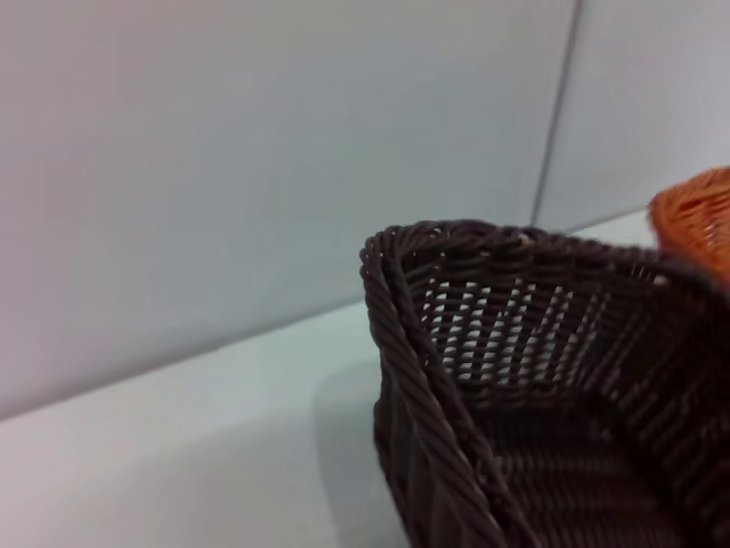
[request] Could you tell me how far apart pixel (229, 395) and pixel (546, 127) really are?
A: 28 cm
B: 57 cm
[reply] A
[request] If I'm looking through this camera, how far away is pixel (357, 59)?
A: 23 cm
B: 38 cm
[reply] B
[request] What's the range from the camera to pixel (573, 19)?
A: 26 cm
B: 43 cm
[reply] B
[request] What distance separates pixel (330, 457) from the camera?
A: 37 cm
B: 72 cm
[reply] A
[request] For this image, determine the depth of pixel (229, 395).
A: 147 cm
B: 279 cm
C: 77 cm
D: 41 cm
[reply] D
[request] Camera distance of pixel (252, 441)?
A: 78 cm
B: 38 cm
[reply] B
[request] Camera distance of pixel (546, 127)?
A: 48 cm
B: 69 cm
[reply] A
